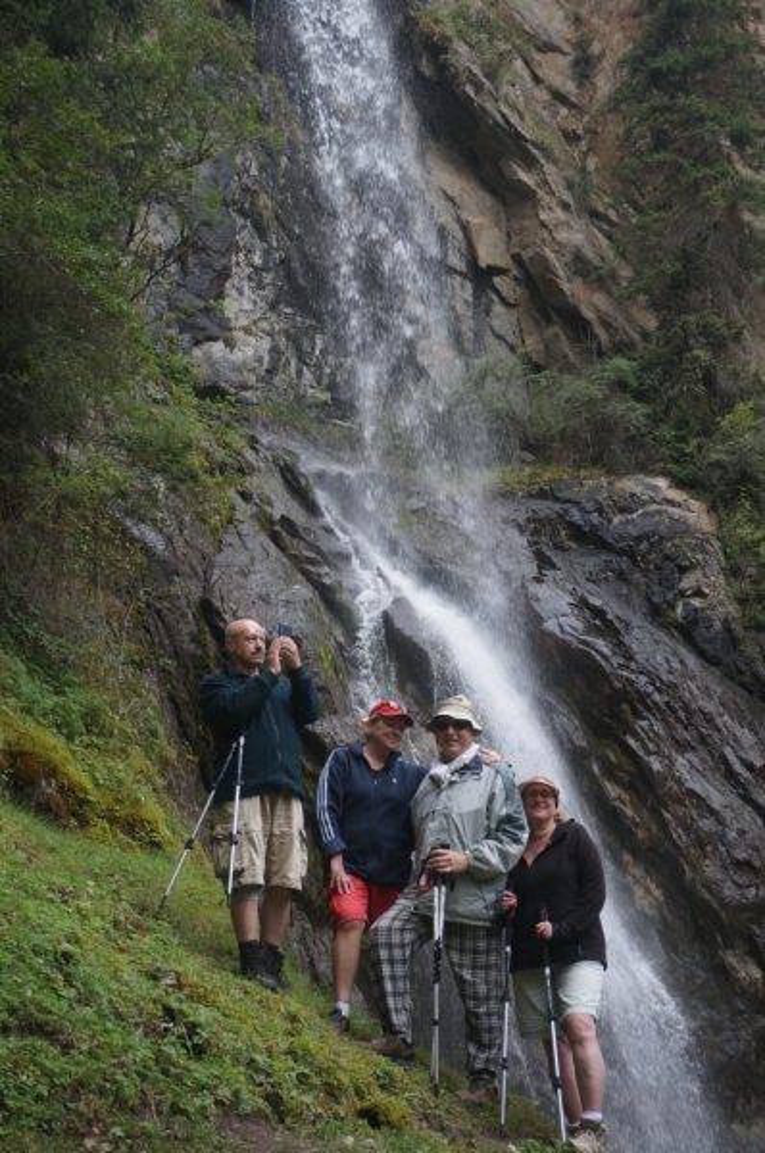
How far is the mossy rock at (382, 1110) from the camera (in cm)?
447.7
